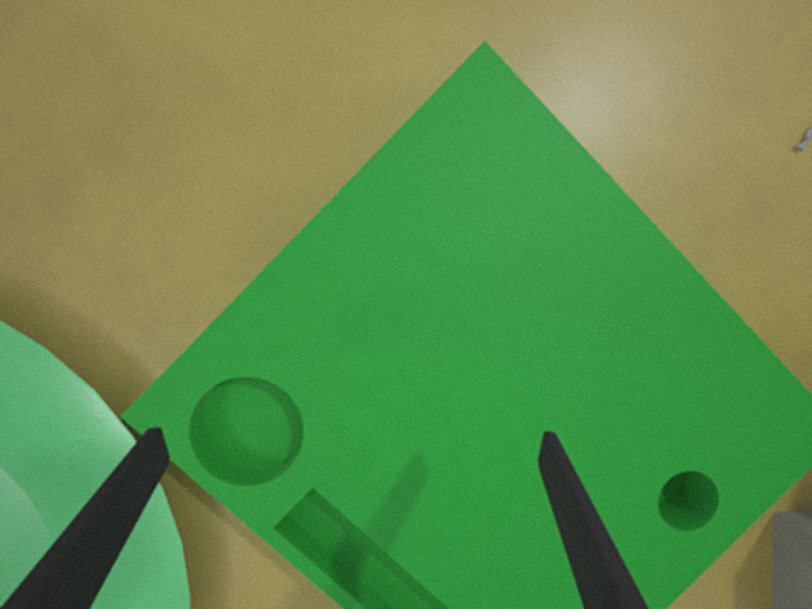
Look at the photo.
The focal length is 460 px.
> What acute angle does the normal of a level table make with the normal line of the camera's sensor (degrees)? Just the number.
6
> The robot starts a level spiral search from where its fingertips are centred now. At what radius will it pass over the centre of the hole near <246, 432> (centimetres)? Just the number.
4.4
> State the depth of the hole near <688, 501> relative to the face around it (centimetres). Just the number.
2.1
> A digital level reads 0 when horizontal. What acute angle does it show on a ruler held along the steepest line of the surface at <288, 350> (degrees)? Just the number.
0
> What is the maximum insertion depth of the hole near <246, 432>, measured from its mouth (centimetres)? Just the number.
1.2
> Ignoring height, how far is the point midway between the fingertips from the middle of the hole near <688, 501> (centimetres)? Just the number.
13.4
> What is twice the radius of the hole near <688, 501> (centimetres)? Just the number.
2.5
